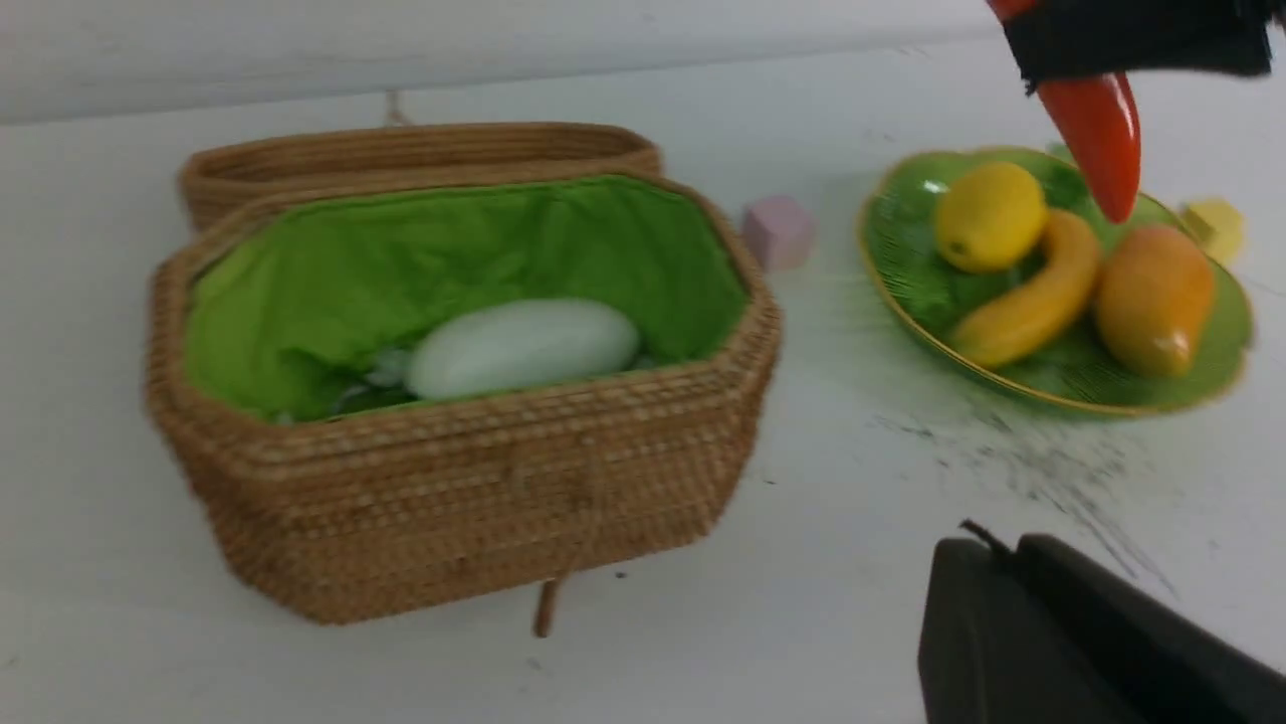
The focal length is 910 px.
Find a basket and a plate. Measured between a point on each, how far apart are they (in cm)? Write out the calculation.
Basket: pixel (390, 511), depth: about 37.1 cm
Plate: pixel (1069, 375), depth: about 55.9 cm
Offset across the image: about 36.7 cm
Depth offset = 55.9 - 37.1 = 18.8 cm
Distance = sqrt(offset across the image^2 + depth offset^2) = sqrt(36.7^2 + 18.8^2) = 41.2 cm
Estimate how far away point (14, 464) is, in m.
0.449
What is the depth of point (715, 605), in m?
0.449
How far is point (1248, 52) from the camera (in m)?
0.255
